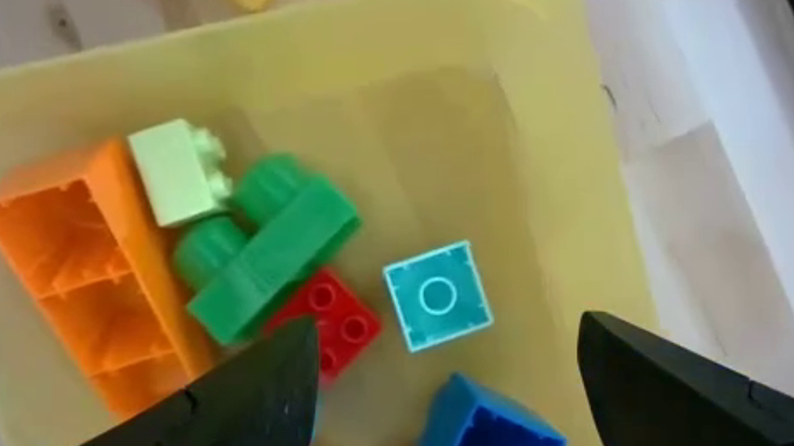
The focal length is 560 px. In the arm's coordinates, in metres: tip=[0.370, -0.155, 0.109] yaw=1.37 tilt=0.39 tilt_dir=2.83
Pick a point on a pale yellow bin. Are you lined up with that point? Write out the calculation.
Pale yellow bin: pixel (421, 81)
Where the gripper would land: (427, 313)
Offset right in the image ≈ -0.001 m
Offset up in the image ≈ 0.090 m
Image right, in the arm's axes = (cos(yaw), sin(yaw)) = (cos(1.37), sin(1.37)) = (0.199, 0.980)
Image up, in the arm's axes = (-sin(yaw), cos(yaw)) = (-0.980, 0.199)
Move = offset right · image right + offset up · image up = -0.001 · (0.199, 0.980) + 0.090 · (-0.980, 0.199) = (-0.088, 0.017) m
Target = tip + move = (0.370, -0.155) + (-0.088, 0.017) = (0.282, -0.138) m
Length of the move = √((-0.088)² + 0.017²) = 0.090 m
Lined up (within 0.02 m)? 0.090 ≥ 0.02, so no
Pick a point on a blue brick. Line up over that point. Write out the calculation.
Blue brick: pixel (433, 281)
Where the gripper would land: (427, 313)
Offset right in the image ≈ 0.002 m
Offset up in the image ≈ 0.011 m
Image right, in the arm's axes = (cos(yaw), sin(yaw)) = (cos(1.37), sin(1.37)) = (0.199, 0.980)
Image up, in the arm's axes = (-sin(yaw), cos(yaw)) = (-0.980, 0.199)
Move = offset right · image right + offset up · image up = 0.002 · (0.199, 0.980) + 0.011 · (-0.980, 0.199) = (-0.010, 0.004) m
Target = tip + move = (0.370, -0.155) + (-0.010, 0.004) = (0.360, -0.151) m
Length of the move = √((-0.010)² + 0.004²) = 0.011 m
Lined up to begin with (within 0.02 m)? 0.011 < 0.02, so yes
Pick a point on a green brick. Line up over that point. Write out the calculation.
Green brick: pixel (176, 148)
Where the gripper would land: (427, 313)
Offset right in the image ≈ -0.084 m
Offset up in the image ≈ 0.054 m
Image right, in the arm's axes = (cos(yaw), sin(yaw)) = (cos(1.37), sin(1.37)) = (0.199, 0.980)
Image up, in the arm's axes = (-sin(yaw), cos(yaw)) = (-0.980, 0.199)
Move = offset right · image right + offset up · image up = -0.084 · (0.199, 0.980) + 0.054 · (-0.980, 0.199) = (-0.070, -0.072) m
Target = tip + move = (0.370, -0.155) + (-0.070, -0.072) = (0.300, -0.227) m
Length of the move = √((-0.070)² + (-0.072)²) = 0.100 m
Lined up to begin with (within 0.02 m)? 0.100 ≥ 0.02, so no
